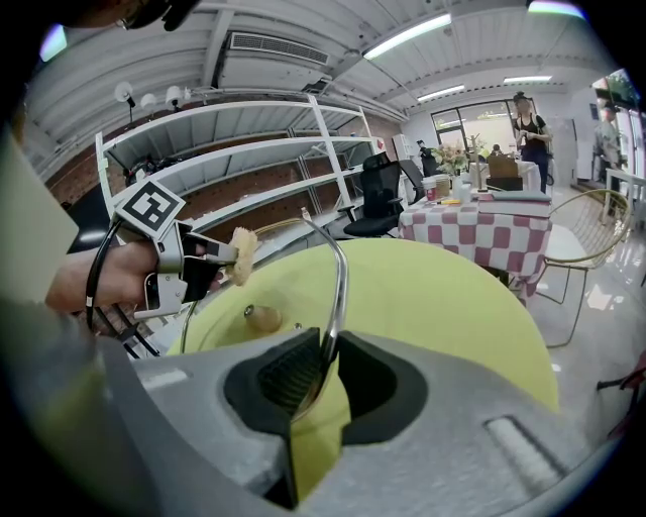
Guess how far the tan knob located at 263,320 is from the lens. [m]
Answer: Approx. 0.197 m
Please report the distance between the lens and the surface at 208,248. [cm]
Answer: Approx. 18.7 cm
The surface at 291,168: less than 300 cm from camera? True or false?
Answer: True
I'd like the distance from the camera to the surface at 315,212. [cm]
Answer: Approx. 219.6 cm
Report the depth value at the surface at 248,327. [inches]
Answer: Approx. 8.9 in
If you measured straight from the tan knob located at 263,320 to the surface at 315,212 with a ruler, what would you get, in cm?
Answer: Approx. 210.9 cm
